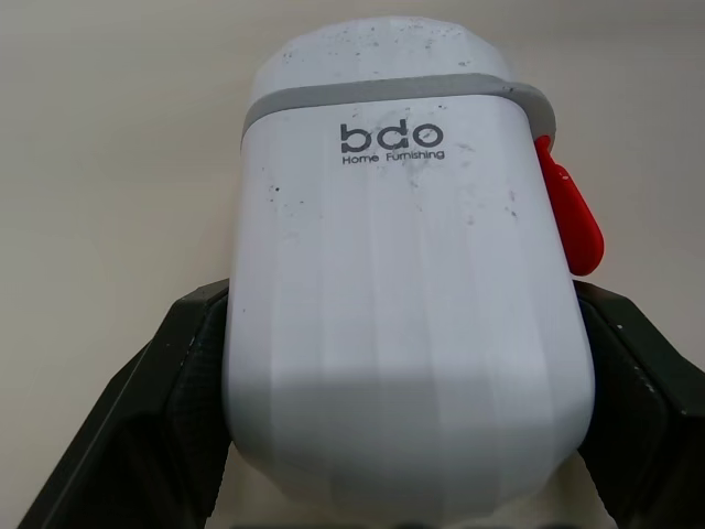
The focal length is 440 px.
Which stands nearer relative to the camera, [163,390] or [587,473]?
[163,390]

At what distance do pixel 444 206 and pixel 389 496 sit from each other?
0.04 metres

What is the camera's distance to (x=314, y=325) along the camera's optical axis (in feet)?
0.21

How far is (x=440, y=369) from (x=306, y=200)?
0.116 feet

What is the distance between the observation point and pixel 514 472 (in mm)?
62

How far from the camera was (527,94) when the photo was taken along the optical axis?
86 mm

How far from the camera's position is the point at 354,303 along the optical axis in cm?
6.4

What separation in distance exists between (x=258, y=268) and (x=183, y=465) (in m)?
0.03

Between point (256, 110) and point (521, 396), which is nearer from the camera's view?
point (521, 396)

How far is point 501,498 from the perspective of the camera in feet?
0.21

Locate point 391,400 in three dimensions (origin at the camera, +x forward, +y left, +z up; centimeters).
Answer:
(6.0, -0.5, -1.9)

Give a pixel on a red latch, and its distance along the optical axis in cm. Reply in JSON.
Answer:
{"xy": [573, 215], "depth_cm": 8.8}

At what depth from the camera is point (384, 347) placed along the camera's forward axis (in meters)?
0.06

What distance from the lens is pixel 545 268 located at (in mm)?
68

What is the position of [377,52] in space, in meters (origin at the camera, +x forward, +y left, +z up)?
(0.089, -0.005, 0.044)

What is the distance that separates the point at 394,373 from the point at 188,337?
0.03 m

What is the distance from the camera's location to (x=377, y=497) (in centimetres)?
6.3
